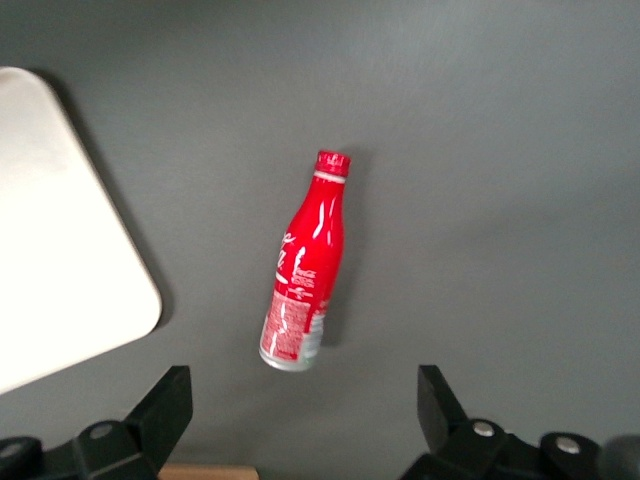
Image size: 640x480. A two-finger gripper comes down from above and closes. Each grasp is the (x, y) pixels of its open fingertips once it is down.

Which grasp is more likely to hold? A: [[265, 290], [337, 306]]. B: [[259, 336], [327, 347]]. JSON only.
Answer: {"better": "A", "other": "off_balance"}

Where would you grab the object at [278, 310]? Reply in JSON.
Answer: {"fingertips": [[270, 248], [351, 268]]}

